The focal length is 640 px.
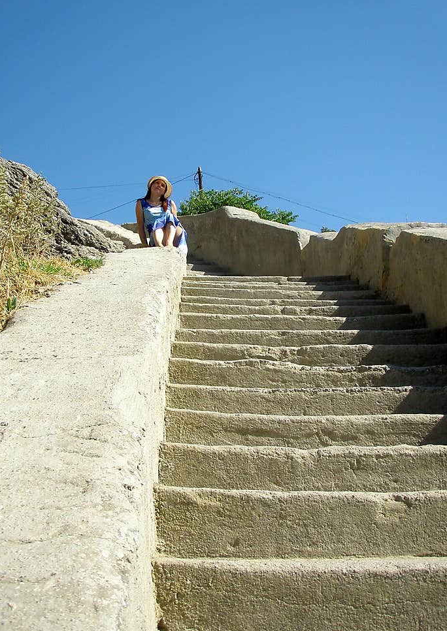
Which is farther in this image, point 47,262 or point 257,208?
point 257,208

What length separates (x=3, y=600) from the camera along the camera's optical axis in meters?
1.23

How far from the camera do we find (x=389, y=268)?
496 centimetres

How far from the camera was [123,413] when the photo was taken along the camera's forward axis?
6.44 feet

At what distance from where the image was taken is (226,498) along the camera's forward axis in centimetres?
220

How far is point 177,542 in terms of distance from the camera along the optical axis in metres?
2.13

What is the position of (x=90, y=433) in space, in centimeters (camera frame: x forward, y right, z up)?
(182, -38, -34)

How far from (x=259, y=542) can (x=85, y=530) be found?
872 millimetres

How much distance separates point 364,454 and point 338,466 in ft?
0.36

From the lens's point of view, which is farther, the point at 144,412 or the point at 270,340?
the point at 270,340

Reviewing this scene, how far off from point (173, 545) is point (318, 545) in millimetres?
493

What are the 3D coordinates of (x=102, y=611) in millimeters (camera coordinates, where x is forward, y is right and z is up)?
(1246, -241, -593)

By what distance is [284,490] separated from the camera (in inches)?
93.3

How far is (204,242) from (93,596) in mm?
9971

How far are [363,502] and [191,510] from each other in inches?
23.5

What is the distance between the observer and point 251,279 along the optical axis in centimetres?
559

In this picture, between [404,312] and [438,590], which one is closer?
[438,590]

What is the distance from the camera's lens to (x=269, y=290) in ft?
16.4

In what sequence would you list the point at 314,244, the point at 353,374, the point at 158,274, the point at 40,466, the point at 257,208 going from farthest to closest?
the point at 257,208
the point at 314,244
the point at 158,274
the point at 353,374
the point at 40,466

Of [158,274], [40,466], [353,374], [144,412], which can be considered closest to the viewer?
[40,466]

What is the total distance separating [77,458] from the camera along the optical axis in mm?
1697

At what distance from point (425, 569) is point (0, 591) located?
130cm

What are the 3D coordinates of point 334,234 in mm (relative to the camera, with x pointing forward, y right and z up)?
(7115, 1218, 884)
